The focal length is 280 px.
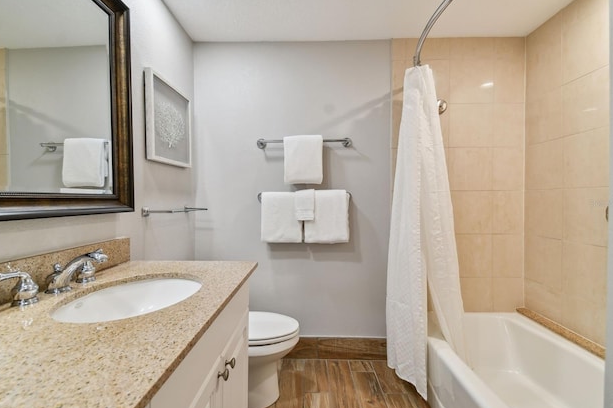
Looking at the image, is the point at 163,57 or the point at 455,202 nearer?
the point at 163,57

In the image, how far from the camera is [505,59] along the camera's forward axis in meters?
1.92

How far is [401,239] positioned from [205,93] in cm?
165

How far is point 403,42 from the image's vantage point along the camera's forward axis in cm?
194

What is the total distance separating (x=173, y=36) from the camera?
1697 mm

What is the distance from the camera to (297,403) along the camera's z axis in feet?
5.15

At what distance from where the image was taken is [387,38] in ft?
6.39

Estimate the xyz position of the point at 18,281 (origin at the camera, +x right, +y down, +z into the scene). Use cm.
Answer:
(-78, 21, 77)

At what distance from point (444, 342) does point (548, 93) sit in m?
1.60

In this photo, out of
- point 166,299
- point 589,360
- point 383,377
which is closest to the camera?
point 166,299

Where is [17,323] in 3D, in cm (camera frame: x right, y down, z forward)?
(-65, 27, 64)

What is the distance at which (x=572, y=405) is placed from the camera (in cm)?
142

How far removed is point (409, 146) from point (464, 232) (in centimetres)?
80

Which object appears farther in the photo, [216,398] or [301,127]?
[301,127]

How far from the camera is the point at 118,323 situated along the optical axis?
2.10ft

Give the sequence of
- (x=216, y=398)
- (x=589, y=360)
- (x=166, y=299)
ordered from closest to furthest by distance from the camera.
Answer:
(x=216, y=398) < (x=166, y=299) < (x=589, y=360)

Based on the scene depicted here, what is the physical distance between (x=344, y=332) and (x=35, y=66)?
6.75ft

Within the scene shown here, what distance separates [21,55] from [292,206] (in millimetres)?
1386

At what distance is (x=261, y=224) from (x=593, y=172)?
1.85 m

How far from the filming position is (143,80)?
139cm

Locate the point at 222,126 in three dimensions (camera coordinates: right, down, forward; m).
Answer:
(-0.60, -0.55, 2.02)

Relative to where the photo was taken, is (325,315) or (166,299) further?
(325,315)

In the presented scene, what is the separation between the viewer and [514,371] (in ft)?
5.70
